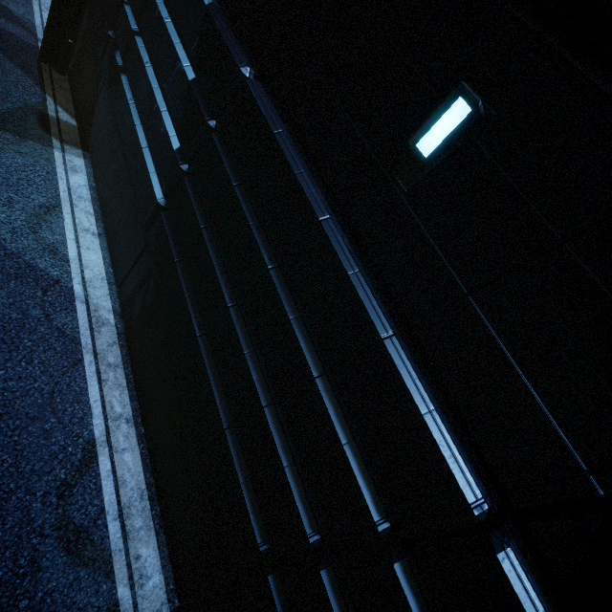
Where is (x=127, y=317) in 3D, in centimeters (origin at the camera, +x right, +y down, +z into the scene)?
(-418, 28, 716)

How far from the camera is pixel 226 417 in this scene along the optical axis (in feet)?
14.7

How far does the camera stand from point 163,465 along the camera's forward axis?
5.88 meters

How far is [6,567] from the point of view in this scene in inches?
170

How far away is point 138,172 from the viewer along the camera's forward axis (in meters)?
6.58

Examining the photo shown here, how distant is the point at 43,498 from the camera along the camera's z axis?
16.2 feet

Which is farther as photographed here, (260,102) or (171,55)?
(171,55)

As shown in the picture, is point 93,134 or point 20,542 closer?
point 20,542

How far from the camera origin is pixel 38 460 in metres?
5.12

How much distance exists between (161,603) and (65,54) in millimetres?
15158

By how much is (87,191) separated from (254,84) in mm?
6949

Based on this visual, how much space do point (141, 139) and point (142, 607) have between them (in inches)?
345

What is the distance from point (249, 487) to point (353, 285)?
3.10m

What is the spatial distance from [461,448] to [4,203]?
9.90 meters

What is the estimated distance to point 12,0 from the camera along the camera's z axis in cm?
1076

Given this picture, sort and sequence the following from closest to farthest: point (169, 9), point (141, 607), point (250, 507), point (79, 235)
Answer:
point (250, 507)
point (141, 607)
point (169, 9)
point (79, 235)

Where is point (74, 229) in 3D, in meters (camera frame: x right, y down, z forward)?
(-5.90, -1.96, 7.78)

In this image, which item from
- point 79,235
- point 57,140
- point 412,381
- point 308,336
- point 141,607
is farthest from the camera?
point 57,140

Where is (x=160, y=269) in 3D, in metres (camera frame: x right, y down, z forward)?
(-2.77, -0.70, 5.80)

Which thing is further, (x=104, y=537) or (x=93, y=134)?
(x=93, y=134)

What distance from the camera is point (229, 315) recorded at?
444 cm

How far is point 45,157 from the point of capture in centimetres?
831

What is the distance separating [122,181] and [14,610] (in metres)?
8.08
